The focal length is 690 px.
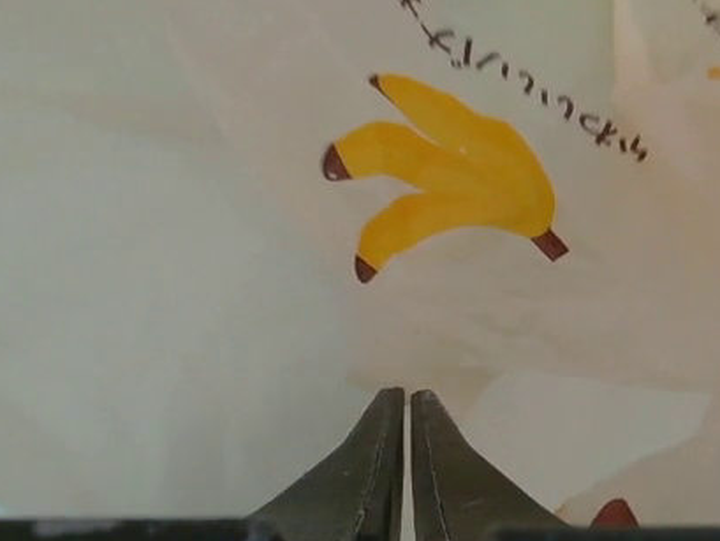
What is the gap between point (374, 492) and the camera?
0.090 m

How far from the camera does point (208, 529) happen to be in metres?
0.036

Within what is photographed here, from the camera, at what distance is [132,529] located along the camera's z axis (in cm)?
3.6

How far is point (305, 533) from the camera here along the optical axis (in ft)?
0.246

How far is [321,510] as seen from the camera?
0.273ft

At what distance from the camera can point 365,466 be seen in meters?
0.100

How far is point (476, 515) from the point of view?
80mm
